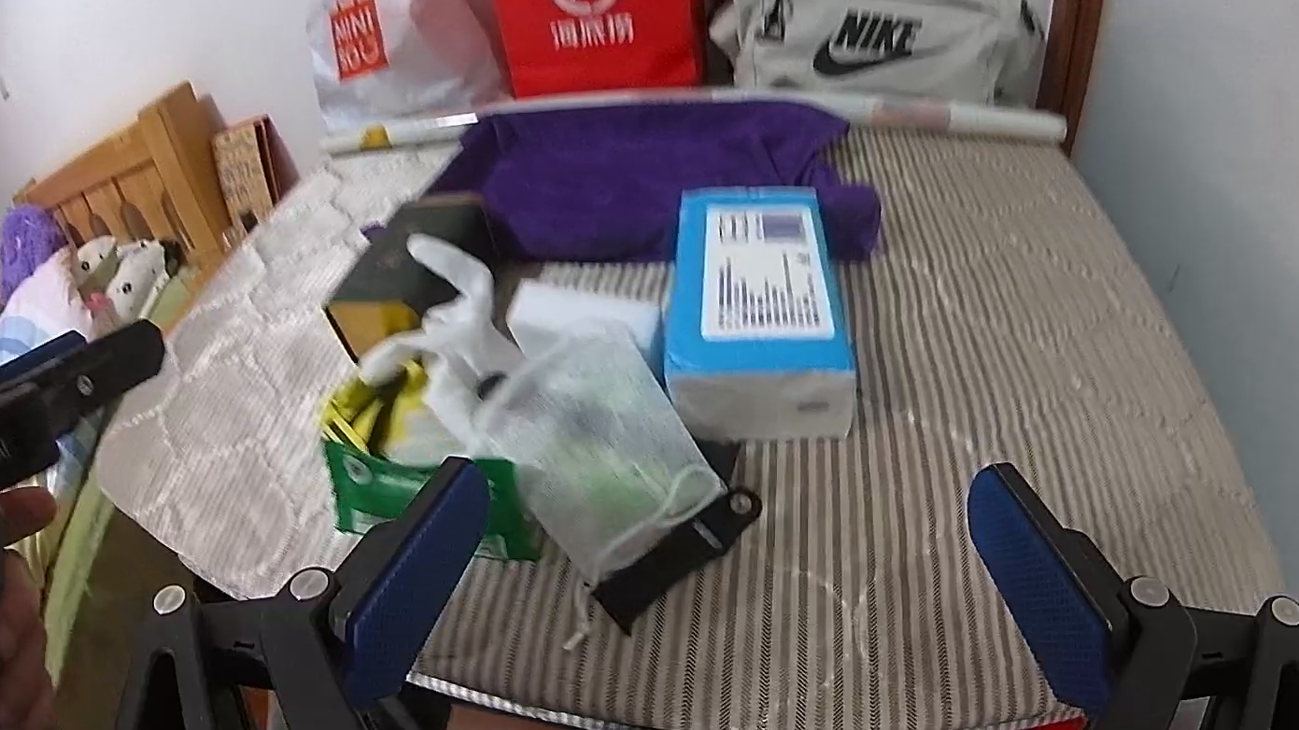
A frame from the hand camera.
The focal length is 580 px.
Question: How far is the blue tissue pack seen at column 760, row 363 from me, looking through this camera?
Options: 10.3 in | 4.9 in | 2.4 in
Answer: 10.3 in

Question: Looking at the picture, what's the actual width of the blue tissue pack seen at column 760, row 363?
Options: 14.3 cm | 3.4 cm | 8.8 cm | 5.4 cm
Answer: 8.8 cm

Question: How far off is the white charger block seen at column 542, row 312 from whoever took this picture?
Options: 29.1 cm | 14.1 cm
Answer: 29.1 cm

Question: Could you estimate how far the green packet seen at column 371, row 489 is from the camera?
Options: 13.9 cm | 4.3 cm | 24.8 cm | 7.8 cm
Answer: 24.8 cm

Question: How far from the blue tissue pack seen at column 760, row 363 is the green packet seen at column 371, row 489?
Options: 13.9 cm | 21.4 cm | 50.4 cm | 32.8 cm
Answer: 21.4 cm

